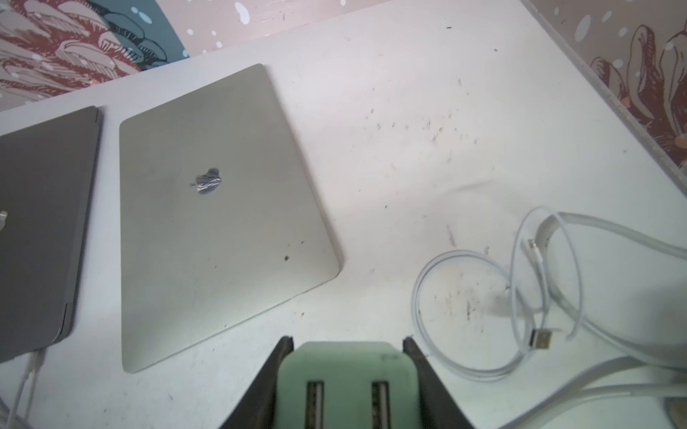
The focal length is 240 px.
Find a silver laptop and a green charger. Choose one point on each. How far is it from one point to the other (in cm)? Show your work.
Silver laptop: pixel (223, 222), depth ~ 25.9 cm
Green charger: pixel (345, 375), depth ~ 6.4 cm
Difference in the image plane ~ 13.4 cm
Depth difference = 25.9 - 6.4 = 19.5 cm
Total distance = sqrt(difference in the image plane**2 + depth difference**2) = sqrt(13.4**2 + 19.5**2) = 23.7 cm
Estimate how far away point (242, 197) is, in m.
0.27
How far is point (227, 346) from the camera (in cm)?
22.6
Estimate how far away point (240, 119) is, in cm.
31.1
